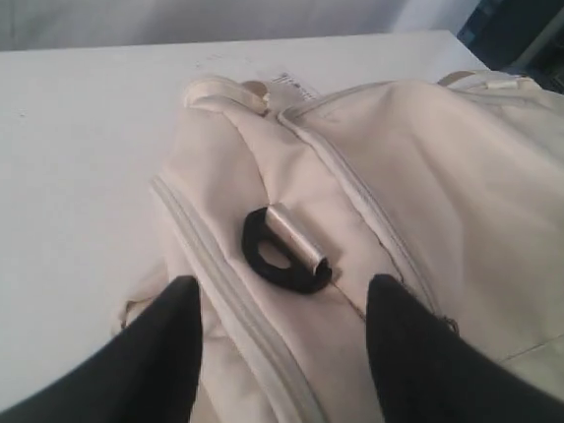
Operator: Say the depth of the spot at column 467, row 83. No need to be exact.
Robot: ~17 in
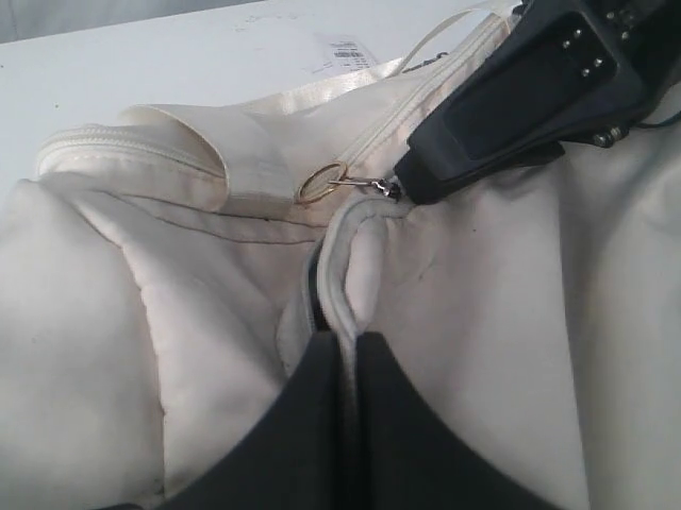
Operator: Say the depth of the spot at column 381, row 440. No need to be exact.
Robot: ~3 in
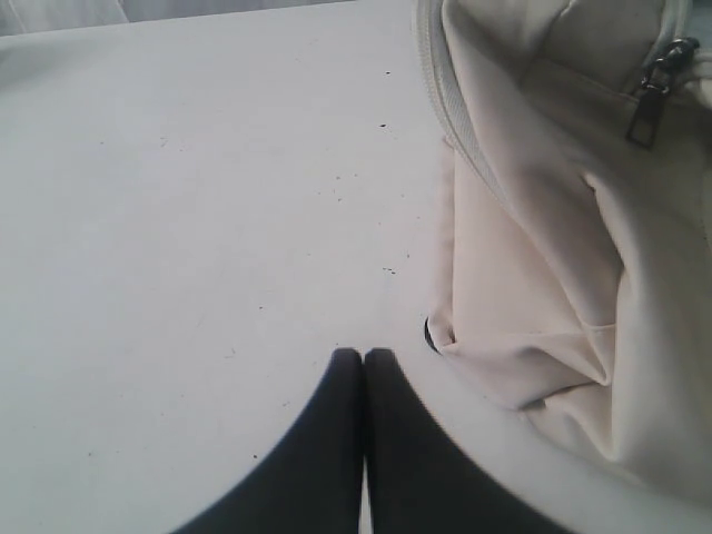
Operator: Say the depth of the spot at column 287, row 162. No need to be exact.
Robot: ~16 in
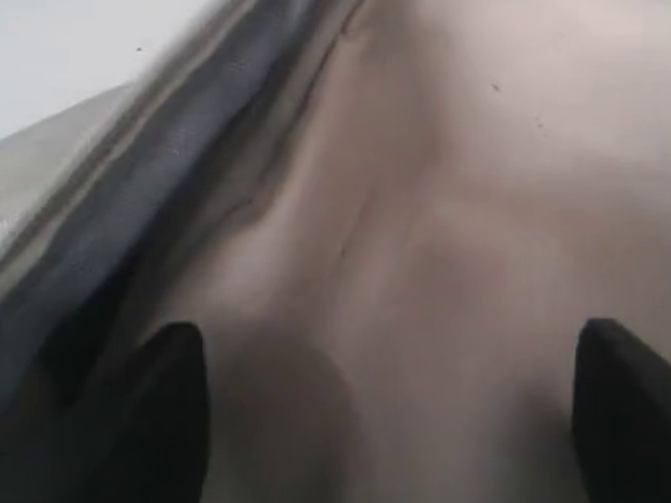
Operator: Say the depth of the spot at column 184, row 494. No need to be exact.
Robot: ~4 in
